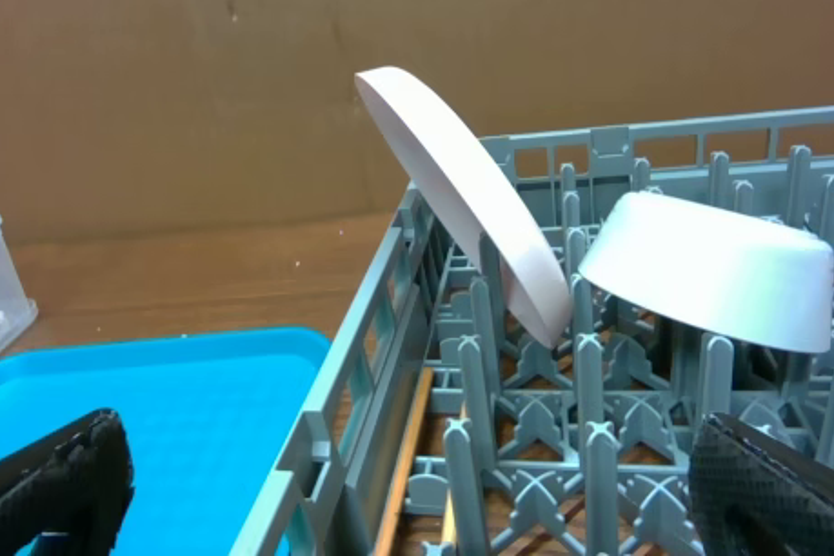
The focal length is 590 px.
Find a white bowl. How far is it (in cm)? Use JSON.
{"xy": [716, 268], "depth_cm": 24.8}
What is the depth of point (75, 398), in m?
0.426
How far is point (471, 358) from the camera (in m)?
0.263
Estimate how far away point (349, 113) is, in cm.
60.7
